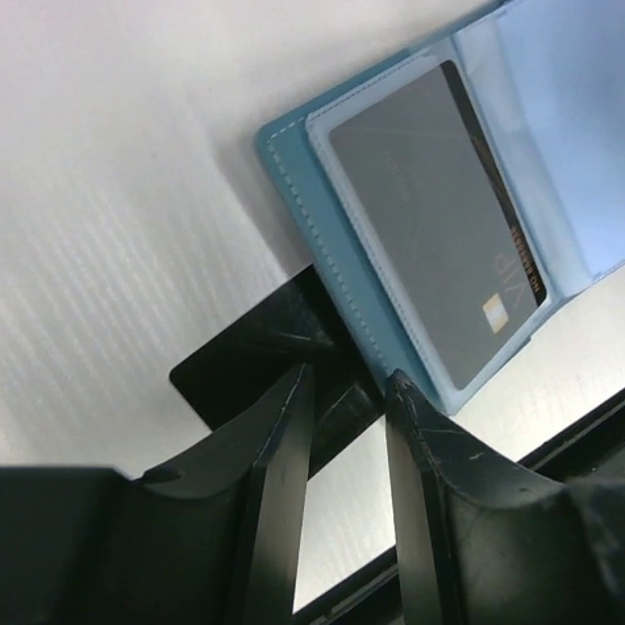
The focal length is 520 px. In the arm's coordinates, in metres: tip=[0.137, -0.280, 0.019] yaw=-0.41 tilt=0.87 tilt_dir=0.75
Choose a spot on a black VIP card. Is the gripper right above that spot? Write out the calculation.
Black VIP card: pixel (416, 158)
Spot straight below the gripper: (333, 377)
Error right in the picture ≈ 0.020 m
Error up in the picture ≈ 0.064 m
Picture right, in the arm's axes = (cos(yaw), sin(yaw)) = (cos(-0.41), sin(-0.41)) = (0.917, -0.399)
Picture up, in the arm's axes = (-sin(yaw), cos(yaw)) = (0.399, 0.917)
Move = error right · picture right + error up · picture up = 0.020 · (0.917, -0.399) + 0.064 · (0.399, 0.917) = (0.044, 0.051) m
Goal = tip + move = (0.137, -0.280) + (0.044, 0.051) = (0.181, -0.229) m
Length of the move = √(0.044² + 0.051²) = 0.067 m
Lined up (within 0.02 m)? 0.067 ≥ 0.02, so no
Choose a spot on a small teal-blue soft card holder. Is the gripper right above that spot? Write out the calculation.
Small teal-blue soft card holder: pixel (576, 84)
Spot straight below the gripper: (333, 377)
Error right in the picture ≈ 0.080 m
Error up in the picture ≈ 0.092 m
Picture right, in the arm's axes = (cos(yaw), sin(yaw)) = (cos(-0.41), sin(-0.41)) = (0.917, -0.399)
Picture up, in the arm's axes = (-sin(yaw), cos(yaw)) = (0.399, 0.917)
Move = error right · picture right + error up · picture up = 0.080 · (0.917, -0.399) + 0.092 · (0.399, 0.917) = (0.110, 0.052) m
Goal = tip + move = (0.137, -0.280) + (0.110, 0.052) = (0.247, -0.228) m
Length of the move = √(0.110² + 0.052²) = 0.122 m
Lined up (within 0.02 m)? 0.122 ≥ 0.02, so no
